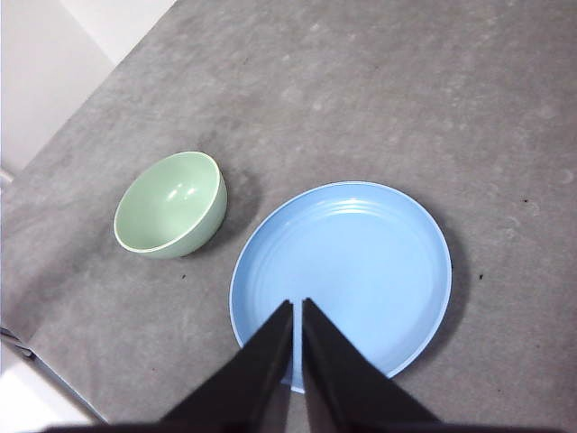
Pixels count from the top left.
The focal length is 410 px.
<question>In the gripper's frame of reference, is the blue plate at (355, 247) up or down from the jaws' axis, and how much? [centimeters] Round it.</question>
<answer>The up/down move of the end effector in its own frame that lines it up with the blue plate at (355, 247) is 10 cm down.</answer>
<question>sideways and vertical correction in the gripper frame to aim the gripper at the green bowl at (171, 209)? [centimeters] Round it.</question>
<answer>In the gripper frame, pointing the fingers straight at the green bowl at (171, 209) calls for a shift of 16 cm left and 11 cm down.</answer>
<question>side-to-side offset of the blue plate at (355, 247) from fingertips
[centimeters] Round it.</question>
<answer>Roughly 6 cm right for the blue plate at (355, 247).</answer>
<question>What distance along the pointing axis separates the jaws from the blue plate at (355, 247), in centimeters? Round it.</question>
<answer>Around 24 cm to go.</answer>
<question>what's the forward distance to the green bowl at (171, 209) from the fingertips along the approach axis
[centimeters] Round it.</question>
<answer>39 cm along the approach axis.</answer>
